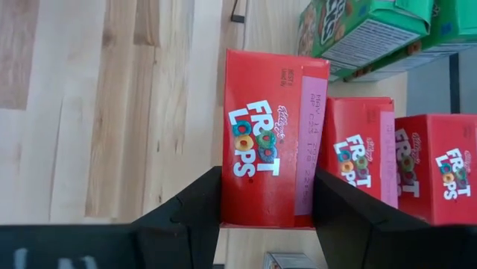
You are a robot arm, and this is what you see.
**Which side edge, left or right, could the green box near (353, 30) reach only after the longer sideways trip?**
left

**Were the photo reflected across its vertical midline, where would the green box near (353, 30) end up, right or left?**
left

